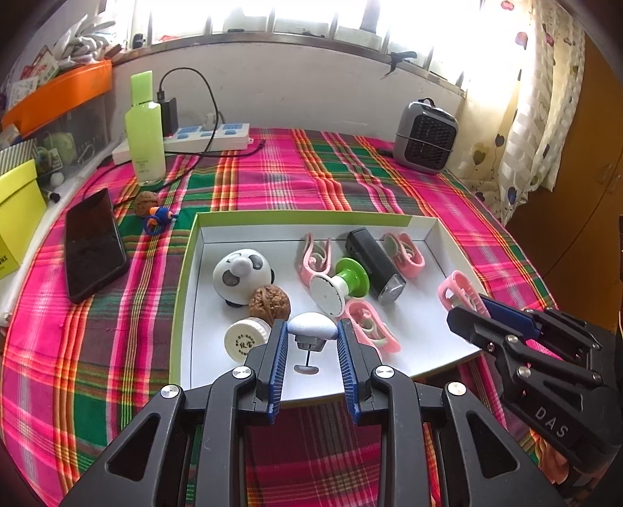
Tell me how wide the small white mushroom-shaped knob seen at (314, 324) is. In centimeters, please. Reply in plain English.
1.2 cm wide.
What is the maximum extent of the small white mushroom-shaped knob seen at (314, 324), in centimeters? Reply in plain English.
Roughly 2.3 cm.
Now find how far the power strip seen at (232, 136) is from the grey heater seen at (427, 131). In centimeters, please. Reply in plain English.
About 33.1 cm, straight-line.
Give me the range from the camera to the grey heater. In centimeters, please. Reply in plain English.
The depth is 34.0 cm.
How far does the camera sit from the small white mushroom-shaped knob seen at (314, 324), in centimeters? Reply in plain English.
Somewhere near 11.0 cm.
